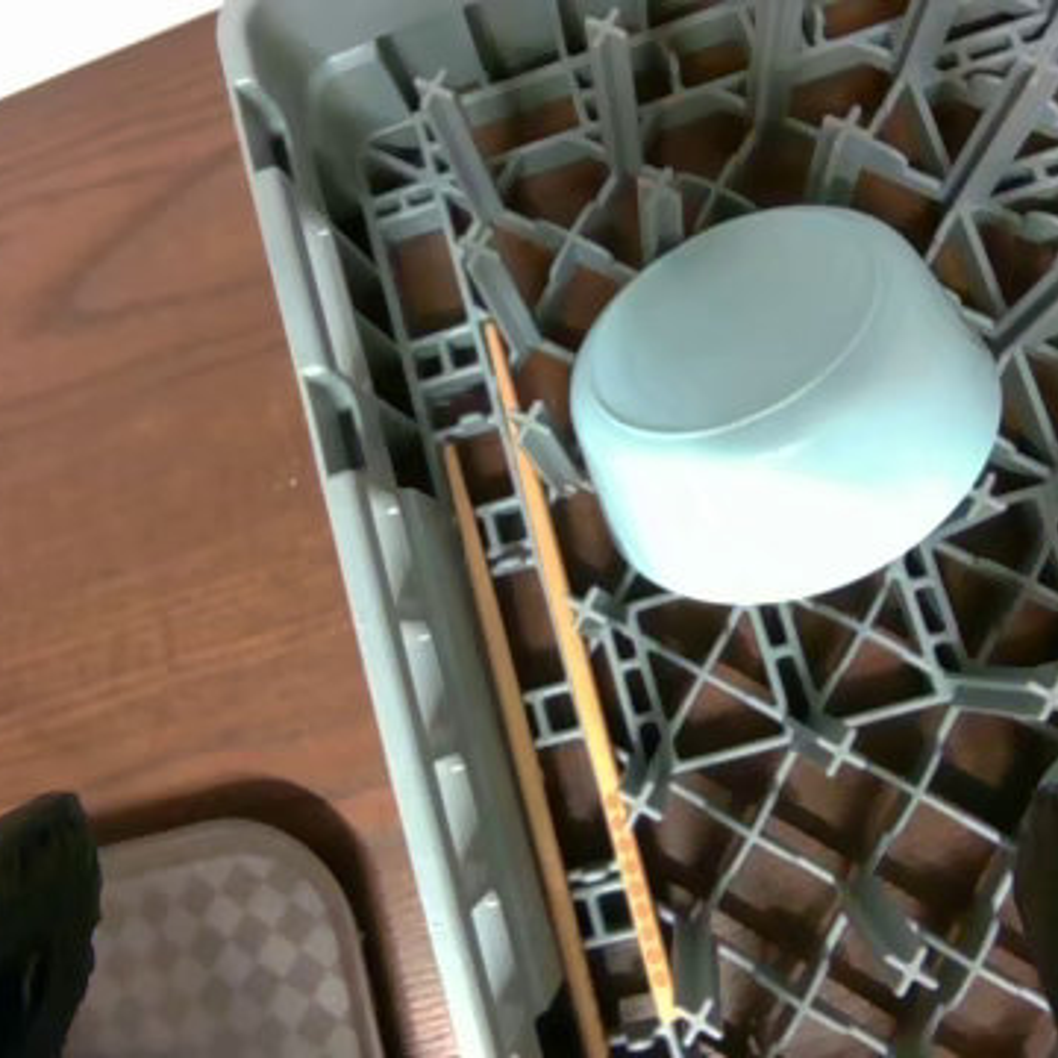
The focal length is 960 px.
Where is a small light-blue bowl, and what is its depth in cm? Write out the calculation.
Position in the image: (780, 398)
Edge pixels: (601, 494), (961, 314)
Size in the image = sqrt((961 - 601)^2 + (494 - 314)^2) = 402 px
Real size ≈ 10.2 cm
Depth = focal length * real size / size in the image = 960 * 10.2 / 402 = 24.4 cm
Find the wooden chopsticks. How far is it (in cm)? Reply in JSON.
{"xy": [583, 700], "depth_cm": 31.7}
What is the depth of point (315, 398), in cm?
26.7
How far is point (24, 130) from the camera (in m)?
0.411
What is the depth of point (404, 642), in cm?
26.0
